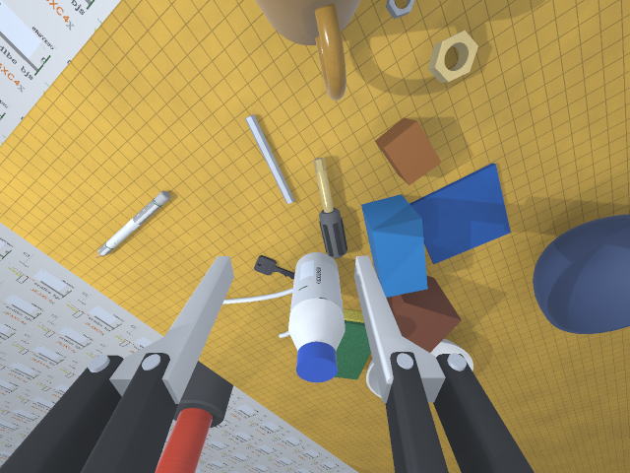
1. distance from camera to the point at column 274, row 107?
About 20.1 cm.
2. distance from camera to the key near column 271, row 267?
About 27.7 cm.
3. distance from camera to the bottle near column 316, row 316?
About 19.5 cm.
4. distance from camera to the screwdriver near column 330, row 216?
About 22.7 cm.
